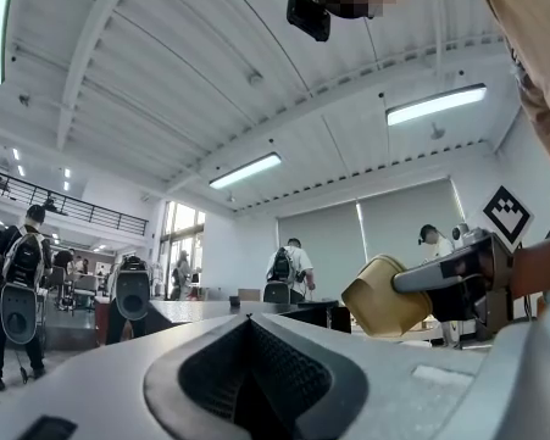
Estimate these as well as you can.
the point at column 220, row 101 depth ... 1.71m.
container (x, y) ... column 384, row 295
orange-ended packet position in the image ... Not in view.
